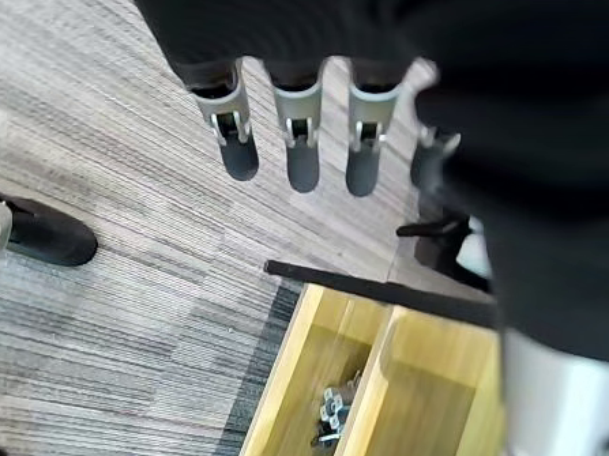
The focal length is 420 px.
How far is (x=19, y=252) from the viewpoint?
563 millimetres

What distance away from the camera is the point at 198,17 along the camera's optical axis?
79mm

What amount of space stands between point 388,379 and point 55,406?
44.4cm

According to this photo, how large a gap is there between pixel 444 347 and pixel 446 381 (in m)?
0.05

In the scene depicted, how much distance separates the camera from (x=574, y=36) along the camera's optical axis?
0.04m

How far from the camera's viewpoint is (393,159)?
88.2cm

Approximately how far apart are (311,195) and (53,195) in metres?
0.38

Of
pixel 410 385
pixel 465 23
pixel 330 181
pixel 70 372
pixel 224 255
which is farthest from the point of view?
pixel 330 181

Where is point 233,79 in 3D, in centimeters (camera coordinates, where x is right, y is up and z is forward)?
(-2.1, 4.6, 13.9)

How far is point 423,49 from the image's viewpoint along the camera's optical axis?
63 millimetres

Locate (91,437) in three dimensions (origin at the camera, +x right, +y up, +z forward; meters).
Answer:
(-0.293, -0.295, 0.629)

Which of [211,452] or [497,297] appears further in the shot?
[211,452]

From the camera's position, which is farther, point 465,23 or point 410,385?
point 410,385

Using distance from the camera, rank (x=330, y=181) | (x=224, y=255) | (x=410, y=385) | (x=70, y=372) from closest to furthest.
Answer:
(x=410, y=385) < (x=70, y=372) < (x=224, y=255) < (x=330, y=181)

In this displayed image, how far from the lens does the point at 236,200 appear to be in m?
0.71

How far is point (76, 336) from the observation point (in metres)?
0.61

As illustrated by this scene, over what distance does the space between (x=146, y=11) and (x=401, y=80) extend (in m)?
0.07

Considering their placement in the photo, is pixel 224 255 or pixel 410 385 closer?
pixel 410 385

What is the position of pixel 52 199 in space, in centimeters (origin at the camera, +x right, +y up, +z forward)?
(-31.4, 3.4, 59.4)

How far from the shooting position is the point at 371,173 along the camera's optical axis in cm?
17.0

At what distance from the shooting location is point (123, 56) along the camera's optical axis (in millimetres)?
621

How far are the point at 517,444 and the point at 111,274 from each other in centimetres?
64.0

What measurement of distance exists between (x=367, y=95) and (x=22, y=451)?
2.229ft
